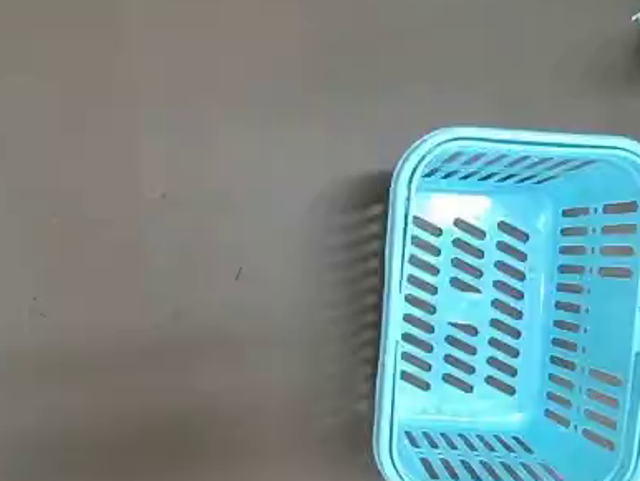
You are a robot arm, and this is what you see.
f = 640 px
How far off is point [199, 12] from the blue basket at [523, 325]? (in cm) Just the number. 41.7
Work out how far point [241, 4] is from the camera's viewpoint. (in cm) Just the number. 60.0
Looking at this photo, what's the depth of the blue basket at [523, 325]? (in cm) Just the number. 61.3
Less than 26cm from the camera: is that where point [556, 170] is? No.
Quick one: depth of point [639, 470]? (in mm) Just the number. 463
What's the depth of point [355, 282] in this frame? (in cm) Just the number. 60.5
